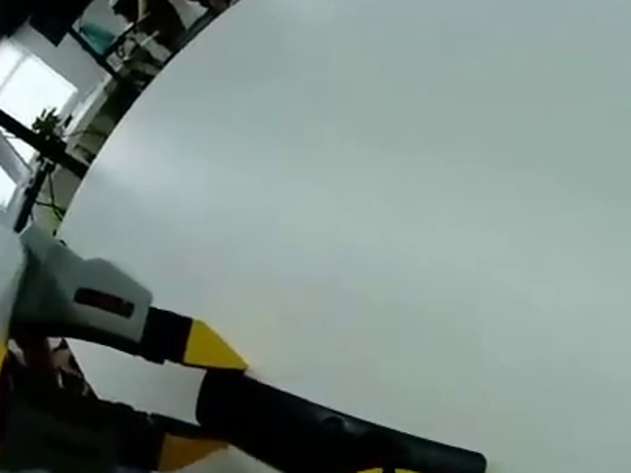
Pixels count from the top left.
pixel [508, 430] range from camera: 10 cm
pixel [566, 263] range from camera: 12 cm
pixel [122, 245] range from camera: 32 cm
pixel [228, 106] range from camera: 33 cm
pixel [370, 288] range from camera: 16 cm
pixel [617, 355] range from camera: 9 cm
